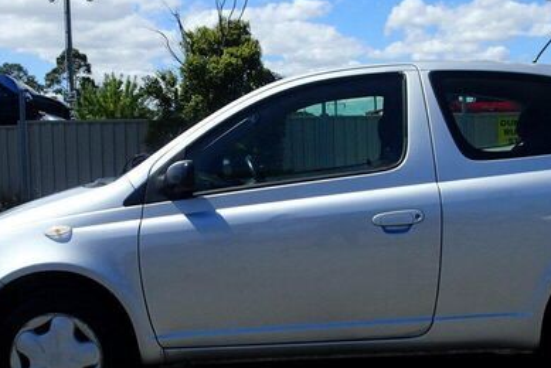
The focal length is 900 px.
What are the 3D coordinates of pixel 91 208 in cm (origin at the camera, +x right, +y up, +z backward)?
(-92, -13, -456)

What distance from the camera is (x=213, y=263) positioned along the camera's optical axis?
444cm

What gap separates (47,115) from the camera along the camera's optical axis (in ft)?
58.0

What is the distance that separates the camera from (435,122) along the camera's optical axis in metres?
4.60

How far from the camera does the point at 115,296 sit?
4481 mm

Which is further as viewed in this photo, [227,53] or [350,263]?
[227,53]

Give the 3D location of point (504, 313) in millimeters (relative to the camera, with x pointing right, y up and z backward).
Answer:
(1167, -658, -4509)

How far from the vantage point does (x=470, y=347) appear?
4.61 metres

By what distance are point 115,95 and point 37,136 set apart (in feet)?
7.83

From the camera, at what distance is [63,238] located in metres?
4.49

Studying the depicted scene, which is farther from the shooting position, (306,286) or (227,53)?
(227,53)

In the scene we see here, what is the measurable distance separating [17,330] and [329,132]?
203cm

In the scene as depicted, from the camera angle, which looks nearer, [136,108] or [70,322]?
[70,322]

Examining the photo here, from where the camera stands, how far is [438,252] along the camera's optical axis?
4.43 meters

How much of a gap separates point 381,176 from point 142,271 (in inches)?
50.3

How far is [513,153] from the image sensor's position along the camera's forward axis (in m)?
4.62

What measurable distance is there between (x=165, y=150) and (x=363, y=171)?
1020 millimetres

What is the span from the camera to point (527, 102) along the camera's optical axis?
476cm

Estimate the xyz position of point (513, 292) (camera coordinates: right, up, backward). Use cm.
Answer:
(120, -55, -448)

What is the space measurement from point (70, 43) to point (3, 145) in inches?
1099

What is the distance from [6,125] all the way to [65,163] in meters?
1.91
